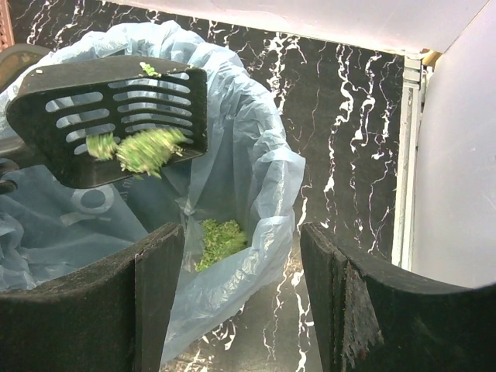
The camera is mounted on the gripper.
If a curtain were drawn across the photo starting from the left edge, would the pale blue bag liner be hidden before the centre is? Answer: Yes
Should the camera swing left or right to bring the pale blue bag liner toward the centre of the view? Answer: Left
